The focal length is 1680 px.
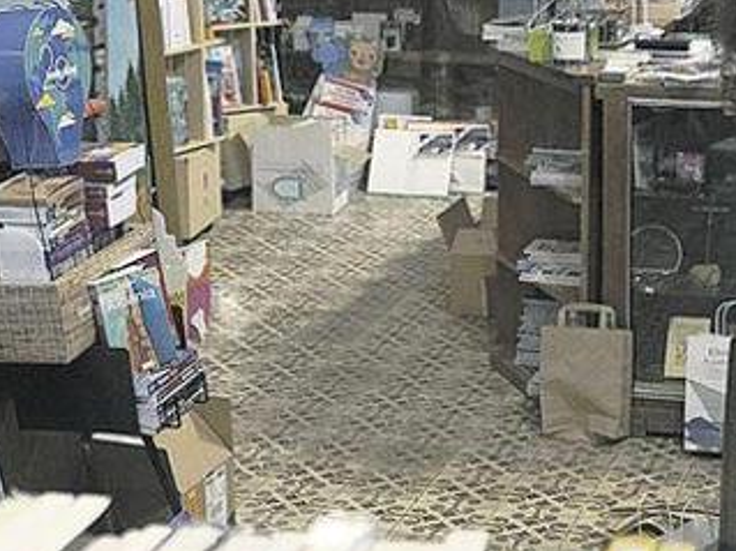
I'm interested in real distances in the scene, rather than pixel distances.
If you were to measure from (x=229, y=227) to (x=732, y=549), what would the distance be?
415cm

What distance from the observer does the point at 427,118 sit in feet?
28.2

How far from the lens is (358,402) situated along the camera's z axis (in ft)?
17.4

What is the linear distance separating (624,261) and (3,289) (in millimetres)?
2110

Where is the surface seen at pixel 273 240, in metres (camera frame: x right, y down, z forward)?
(-0.40, -0.15, 7.23)

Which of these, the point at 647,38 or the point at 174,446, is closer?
the point at 174,446

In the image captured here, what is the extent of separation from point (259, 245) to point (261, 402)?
6.28ft

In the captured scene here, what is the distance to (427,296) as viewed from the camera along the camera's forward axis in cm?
639

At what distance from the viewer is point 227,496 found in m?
4.30

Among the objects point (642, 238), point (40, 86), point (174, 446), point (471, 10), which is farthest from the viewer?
point (471, 10)

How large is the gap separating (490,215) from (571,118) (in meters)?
1.22

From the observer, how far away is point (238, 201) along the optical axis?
7.88 m

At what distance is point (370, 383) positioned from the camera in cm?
548

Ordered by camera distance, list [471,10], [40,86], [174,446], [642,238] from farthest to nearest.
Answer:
[471,10], [642,238], [174,446], [40,86]

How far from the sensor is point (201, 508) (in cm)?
413

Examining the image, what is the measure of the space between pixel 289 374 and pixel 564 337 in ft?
3.46

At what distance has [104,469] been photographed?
13.1 feet

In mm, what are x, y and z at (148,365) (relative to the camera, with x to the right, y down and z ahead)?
(-482, 197, 3763)

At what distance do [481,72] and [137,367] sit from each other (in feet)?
16.9

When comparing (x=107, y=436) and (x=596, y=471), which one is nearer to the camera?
(x=107, y=436)

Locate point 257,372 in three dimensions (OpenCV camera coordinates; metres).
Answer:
(-0.36, 0.32, 5.59)

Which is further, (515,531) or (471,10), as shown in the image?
(471,10)

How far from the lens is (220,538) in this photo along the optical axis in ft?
3.95
